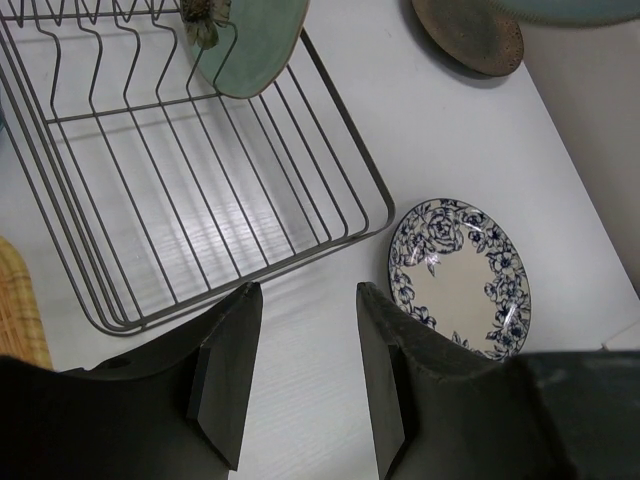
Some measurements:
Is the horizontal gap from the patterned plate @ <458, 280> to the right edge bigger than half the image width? no
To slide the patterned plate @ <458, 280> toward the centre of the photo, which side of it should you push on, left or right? right
